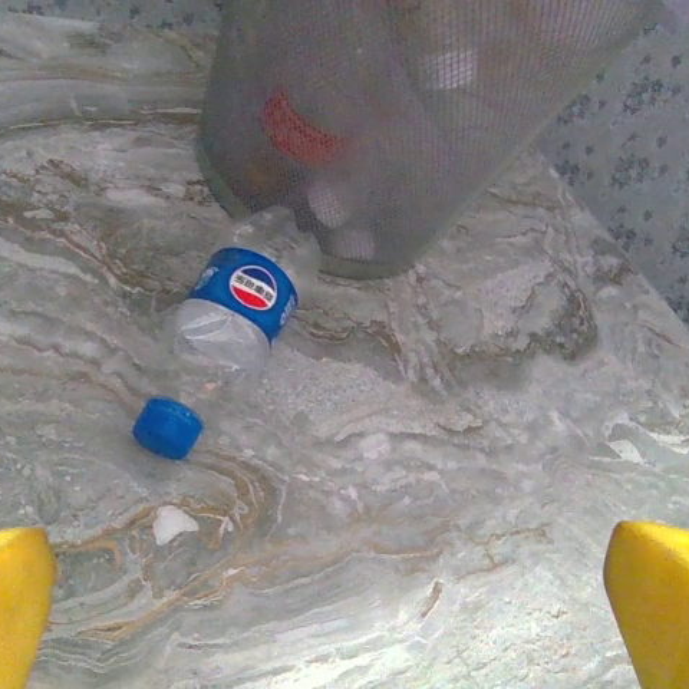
- If the photo were a map with north at the top, would the blue cap at (170, 427) be north of the blue-labelled bottle at (261, 269)?
= no
- If this photo were turned upside down, which would then appear lower in it: the blue cap at (170, 427) or the blue-labelled bottle at (261, 269)?
= the blue-labelled bottle
